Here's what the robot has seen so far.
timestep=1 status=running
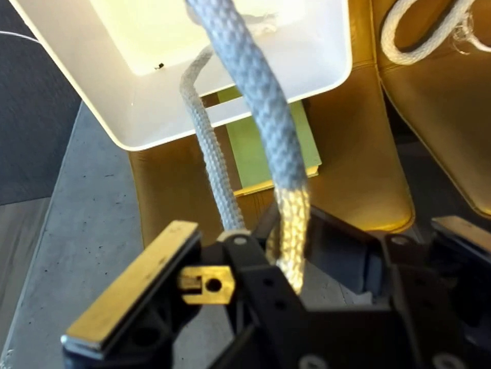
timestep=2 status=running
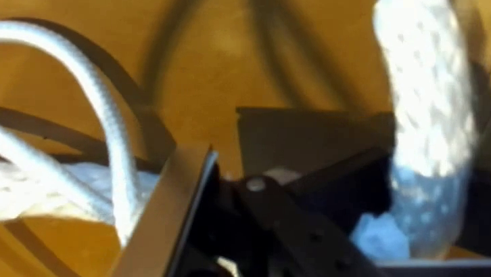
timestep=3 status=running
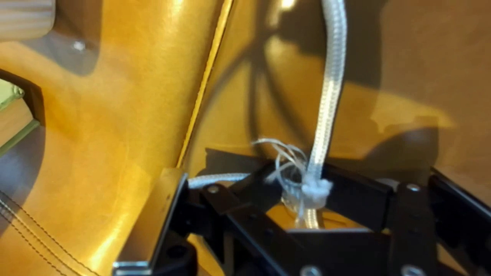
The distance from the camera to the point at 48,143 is 218 mm.
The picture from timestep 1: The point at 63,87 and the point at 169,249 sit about 1367 mm from each other.
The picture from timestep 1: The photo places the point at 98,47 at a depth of 485 mm.
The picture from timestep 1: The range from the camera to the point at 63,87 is 1286 mm.
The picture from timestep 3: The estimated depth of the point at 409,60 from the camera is 130 mm.
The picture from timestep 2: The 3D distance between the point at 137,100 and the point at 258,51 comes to 45 mm.
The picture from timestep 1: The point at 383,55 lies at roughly 569 mm from the camera.
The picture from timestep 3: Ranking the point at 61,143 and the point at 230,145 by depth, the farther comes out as the point at 61,143.
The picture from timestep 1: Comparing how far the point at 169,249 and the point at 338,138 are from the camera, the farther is the point at 338,138.
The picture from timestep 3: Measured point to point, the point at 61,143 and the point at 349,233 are 211 mm apart.
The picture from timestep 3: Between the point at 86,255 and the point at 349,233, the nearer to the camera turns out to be the point at 349,233.
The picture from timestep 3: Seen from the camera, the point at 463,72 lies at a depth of 124 mm.
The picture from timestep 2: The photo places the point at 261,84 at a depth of 153 mm.
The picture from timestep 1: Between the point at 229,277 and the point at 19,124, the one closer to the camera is the point at 229,277.
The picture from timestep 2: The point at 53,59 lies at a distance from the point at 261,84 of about 68 mm.
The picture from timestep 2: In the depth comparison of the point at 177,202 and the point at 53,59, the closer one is the point at 177,202.
